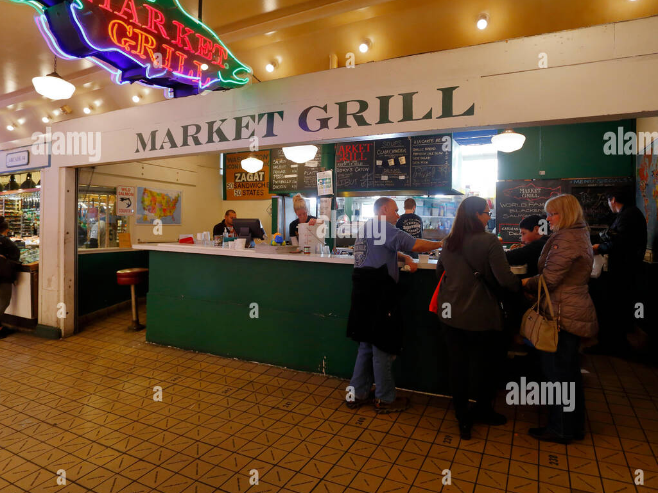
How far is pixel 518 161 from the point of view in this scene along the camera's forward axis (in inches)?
243

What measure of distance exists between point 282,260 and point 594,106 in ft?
10.0

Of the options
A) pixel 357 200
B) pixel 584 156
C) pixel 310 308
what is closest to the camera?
pixel 310 308

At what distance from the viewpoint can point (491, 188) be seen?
663 cm

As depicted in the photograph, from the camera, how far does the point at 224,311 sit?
15.7ft

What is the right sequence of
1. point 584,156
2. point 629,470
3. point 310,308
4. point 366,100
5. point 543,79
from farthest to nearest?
point 584,156 → point 310,308 → point 366,100 → point 543,79 → point 629,470

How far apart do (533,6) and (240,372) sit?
4.88 meters

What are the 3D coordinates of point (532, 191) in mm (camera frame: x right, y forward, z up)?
(3116, 6044, 841)

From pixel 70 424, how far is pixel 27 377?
151cm

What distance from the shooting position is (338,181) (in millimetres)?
6930

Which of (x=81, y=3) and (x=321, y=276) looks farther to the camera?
(x=321, y=276)

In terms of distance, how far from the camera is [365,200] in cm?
706

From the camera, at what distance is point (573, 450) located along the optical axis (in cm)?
268

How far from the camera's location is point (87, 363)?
4.70 metres

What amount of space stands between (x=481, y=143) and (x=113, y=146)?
5.28m

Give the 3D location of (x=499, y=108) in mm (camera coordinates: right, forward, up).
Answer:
(1298, 3041, 1048)

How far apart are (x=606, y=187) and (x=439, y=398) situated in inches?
165

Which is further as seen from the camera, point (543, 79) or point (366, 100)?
point (366, 100)

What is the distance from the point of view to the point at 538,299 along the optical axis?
9.28 feet

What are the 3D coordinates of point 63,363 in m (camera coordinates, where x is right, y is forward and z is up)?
(-3.00, 4.72, -1.34)

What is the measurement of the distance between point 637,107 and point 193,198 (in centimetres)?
827

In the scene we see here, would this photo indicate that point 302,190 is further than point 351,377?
Yes

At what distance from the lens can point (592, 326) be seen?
8.92 ft
